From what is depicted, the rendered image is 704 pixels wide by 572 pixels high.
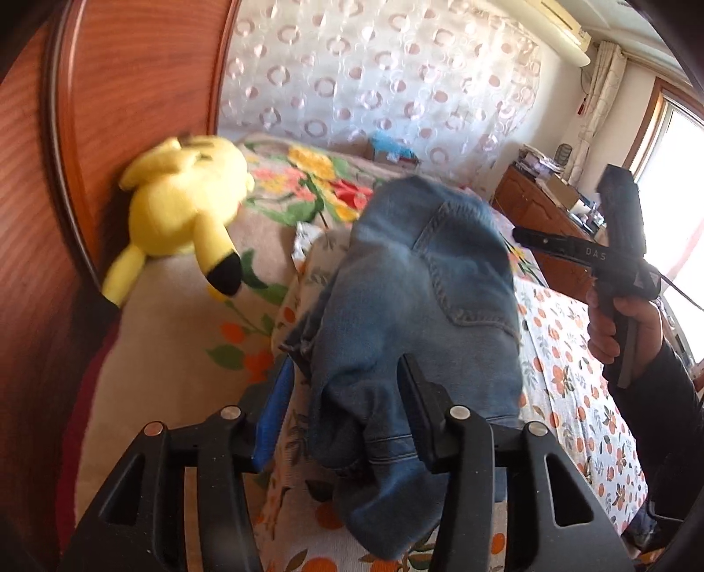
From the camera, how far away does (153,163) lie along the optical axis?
345mm

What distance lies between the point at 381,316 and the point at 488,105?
2.072 m

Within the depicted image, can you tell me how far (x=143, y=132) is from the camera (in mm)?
388

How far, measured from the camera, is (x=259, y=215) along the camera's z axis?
1.920 ft

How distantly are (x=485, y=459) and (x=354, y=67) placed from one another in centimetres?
190.2

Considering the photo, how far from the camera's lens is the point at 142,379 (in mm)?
316

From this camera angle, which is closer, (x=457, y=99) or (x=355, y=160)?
(x=355, y=160)

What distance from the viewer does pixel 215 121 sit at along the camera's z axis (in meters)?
0.761

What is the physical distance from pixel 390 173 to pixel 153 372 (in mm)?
1169

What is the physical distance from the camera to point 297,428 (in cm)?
15.6

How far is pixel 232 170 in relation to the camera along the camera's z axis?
522 mm

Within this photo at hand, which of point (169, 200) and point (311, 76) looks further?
point (311, 76)

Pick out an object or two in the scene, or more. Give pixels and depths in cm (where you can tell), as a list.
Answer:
- jeans [418,317]: 16.8 cm
- floral blanket [317,176]: 90.2 cm
- orange-print sheet [568,383]: 25.0 cm
- wooden headboard [132,88]
- yellow plush toy [185,207]: 37.5 cm

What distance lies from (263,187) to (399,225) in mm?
603

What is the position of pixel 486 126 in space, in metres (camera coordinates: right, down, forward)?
(1.018, -1.228, 1.495)

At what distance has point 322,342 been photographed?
0.458ft

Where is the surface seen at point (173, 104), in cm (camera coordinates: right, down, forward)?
(-44.5, -49.3, 46.3)

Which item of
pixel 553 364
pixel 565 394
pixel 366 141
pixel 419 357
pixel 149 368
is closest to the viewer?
pixel 419 357
